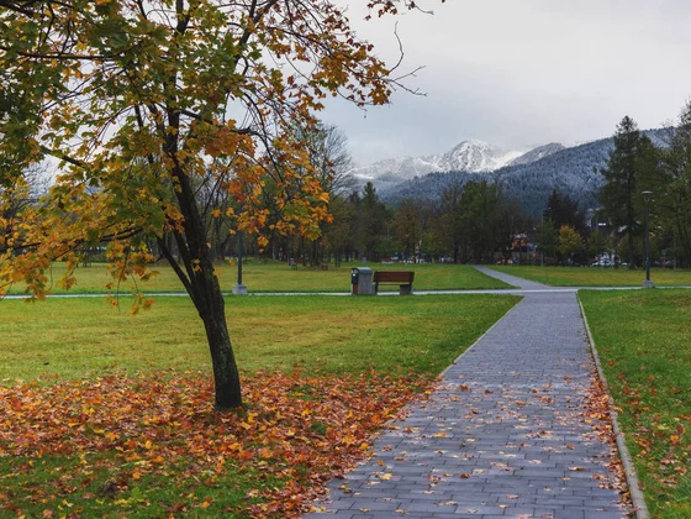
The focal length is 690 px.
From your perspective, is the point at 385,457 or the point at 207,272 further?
the point at 207,272

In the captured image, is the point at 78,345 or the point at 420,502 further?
the point at 78,345

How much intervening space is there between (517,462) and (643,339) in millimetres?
9443

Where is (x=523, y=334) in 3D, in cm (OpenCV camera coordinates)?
(399, 167, 1559)

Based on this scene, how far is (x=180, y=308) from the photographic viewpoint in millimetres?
22475

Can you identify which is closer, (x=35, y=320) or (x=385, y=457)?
(x=385, y=457)

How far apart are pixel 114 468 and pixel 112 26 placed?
11.1 ft

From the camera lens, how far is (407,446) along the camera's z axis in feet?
21.0

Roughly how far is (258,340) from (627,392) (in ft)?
26.8

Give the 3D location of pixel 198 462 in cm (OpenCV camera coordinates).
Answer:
(-123, 169, 576)

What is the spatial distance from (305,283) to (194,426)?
33.1m

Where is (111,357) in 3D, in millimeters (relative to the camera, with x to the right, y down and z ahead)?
(-4143, 1738, 12261)

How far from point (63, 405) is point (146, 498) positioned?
3612 mm

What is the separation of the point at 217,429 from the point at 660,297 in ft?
69.2

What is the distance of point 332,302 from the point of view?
82.0 feet

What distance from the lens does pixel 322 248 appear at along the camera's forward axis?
76.0 m

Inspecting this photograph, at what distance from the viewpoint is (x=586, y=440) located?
21.4ft

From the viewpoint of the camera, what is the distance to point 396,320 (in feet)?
61.4

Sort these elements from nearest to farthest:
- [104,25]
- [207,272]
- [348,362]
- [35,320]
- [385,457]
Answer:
[104,25]
[385,457]
[207,272]
[348,362]
[35,320]

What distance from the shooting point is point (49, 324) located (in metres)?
17.5

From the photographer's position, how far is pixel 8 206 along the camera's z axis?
6420mm

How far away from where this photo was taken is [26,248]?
6103 millimetres

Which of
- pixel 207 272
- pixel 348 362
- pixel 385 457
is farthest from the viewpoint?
pixel 348 362
